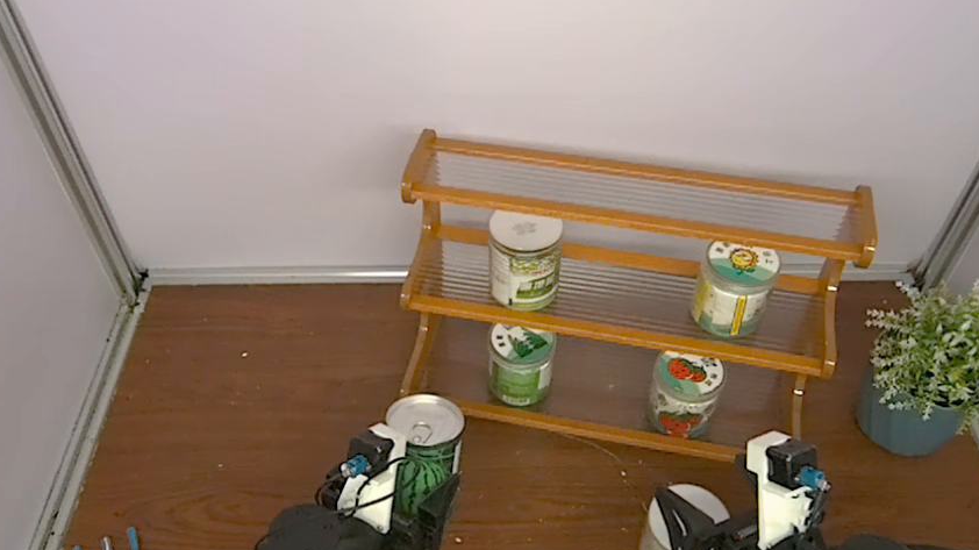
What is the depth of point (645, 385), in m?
1.02
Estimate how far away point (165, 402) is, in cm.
110.2
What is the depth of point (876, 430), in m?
1.02
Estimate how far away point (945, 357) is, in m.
0.92
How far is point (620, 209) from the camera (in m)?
0.90
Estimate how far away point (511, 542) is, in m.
0.96
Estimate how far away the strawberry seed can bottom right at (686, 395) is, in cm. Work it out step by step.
Endpoints: (681, 438), (691, 352)
Physical size ~ 10.6 cm
Size in pixels = sqrt((691 - 681)**2 + (438 - 352)**2) = 87 px
Focal length ~ 840 px
Distance = focal length * physical size / size in pixels = 840 * 10.6 / 87 = 102.3 cm
